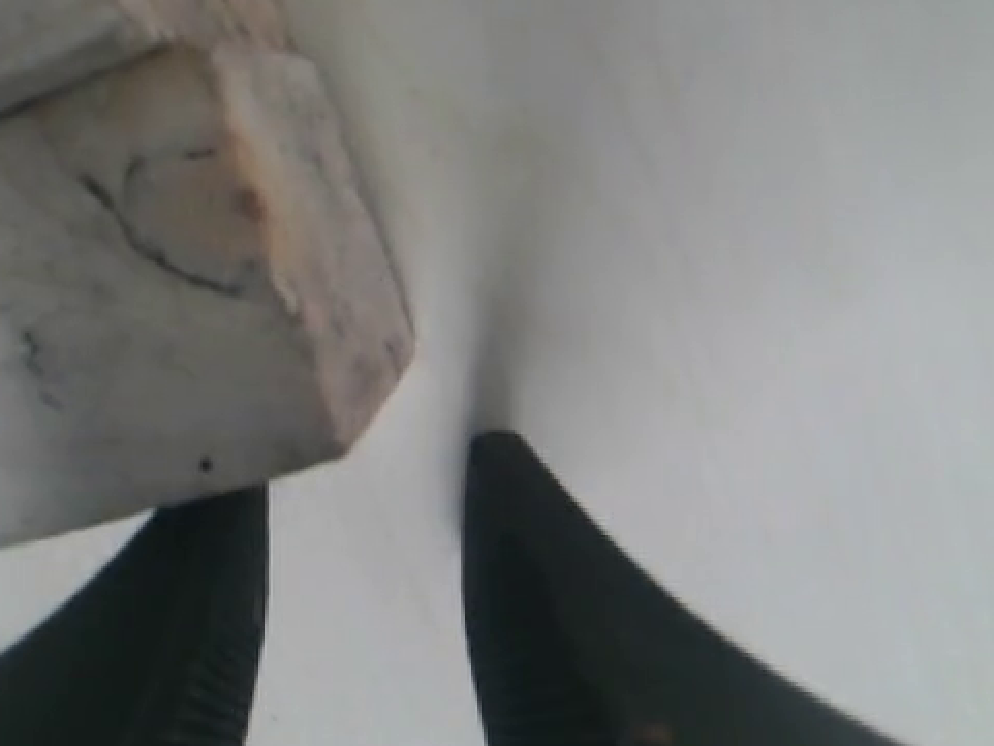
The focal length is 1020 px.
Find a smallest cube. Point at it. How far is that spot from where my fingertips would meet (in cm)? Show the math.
Where the fingertips would meet: at (358, 494), depth ≈ 12.0 cm
Smallest cube: at (129, 329), depth ≈ 8.6 cm
Forward = object depth − fingertip depth = 8.6 − 12.0 = -3.4 cm
Right of the fingertips ≈ -1.9 cm
Down from the fingertips ≈ -2.3 cm
Distance = √(forward² + right² + down²) = √((-3.4)² + (-1.9)² + (-2.3)²) = 4.5 cm
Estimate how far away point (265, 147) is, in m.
0.09
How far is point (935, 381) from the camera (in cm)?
11.3
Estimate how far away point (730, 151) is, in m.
0.12
